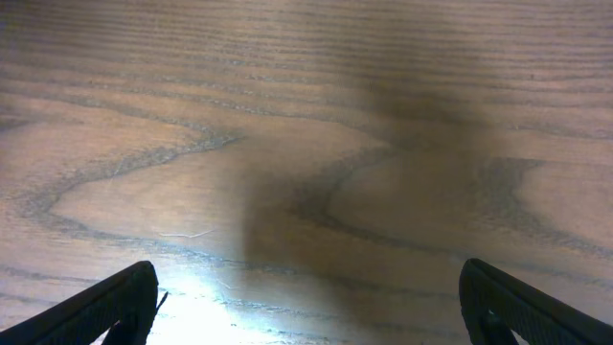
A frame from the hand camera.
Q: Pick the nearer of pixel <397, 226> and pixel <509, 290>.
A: I'd say pixel <509, 290>.
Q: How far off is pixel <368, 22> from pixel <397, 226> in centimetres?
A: Close to 11.6 cm.
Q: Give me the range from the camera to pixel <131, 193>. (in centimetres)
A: I'd estimate 15.9 cm.
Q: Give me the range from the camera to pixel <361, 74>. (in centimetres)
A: I'd say 17.3 cm.
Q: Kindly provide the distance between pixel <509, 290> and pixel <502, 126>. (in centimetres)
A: About 12.3 cm.
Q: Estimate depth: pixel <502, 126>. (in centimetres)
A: 16.7 cm.
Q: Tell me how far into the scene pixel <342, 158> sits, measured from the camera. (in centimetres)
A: Pixel <342, 158> sits about 16.3 cm away.
